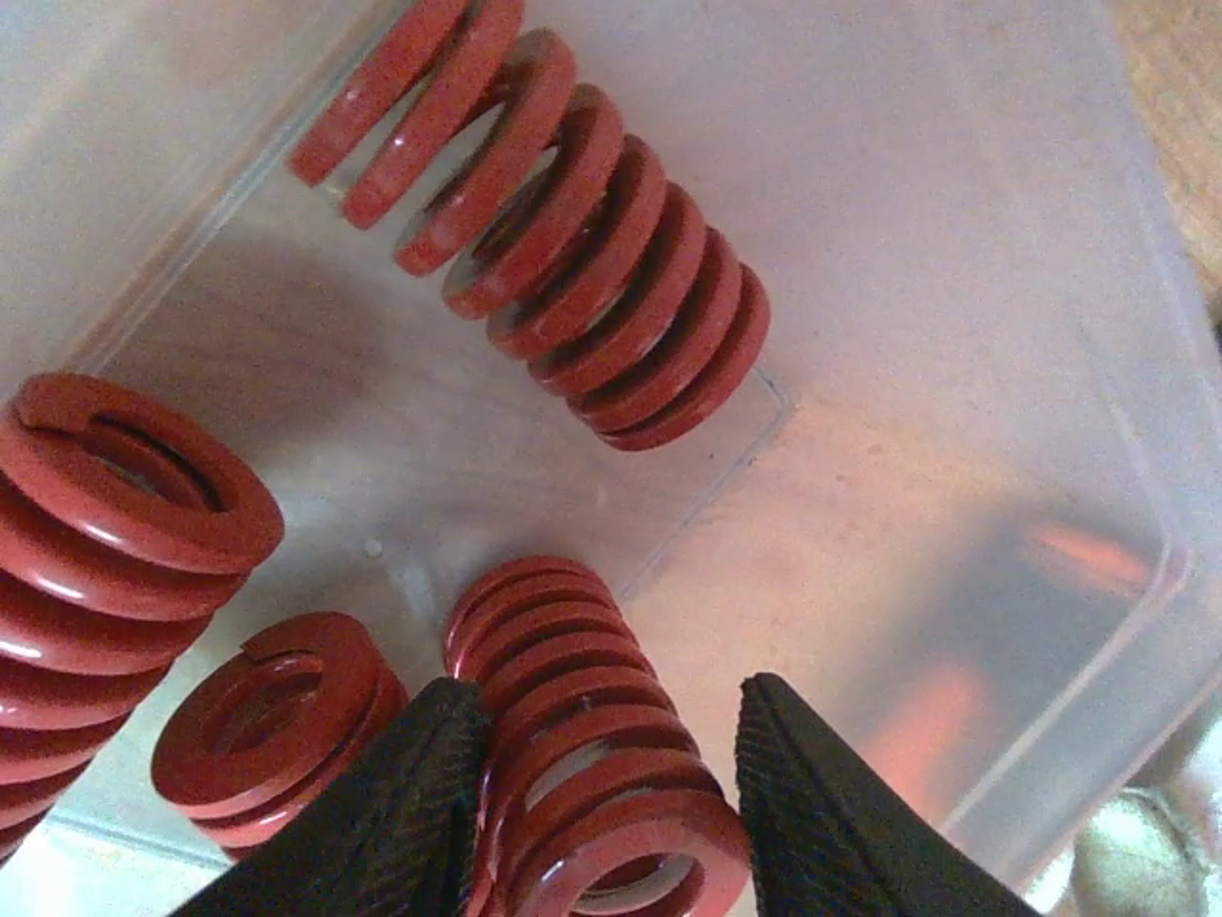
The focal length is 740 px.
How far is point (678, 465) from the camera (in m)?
0.127
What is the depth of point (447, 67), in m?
0.067
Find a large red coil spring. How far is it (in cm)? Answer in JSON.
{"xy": [596, 272], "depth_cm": 7.8}
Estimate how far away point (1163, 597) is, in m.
0.082
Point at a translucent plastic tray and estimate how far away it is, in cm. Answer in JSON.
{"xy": [944, 520], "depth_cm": 16.3}
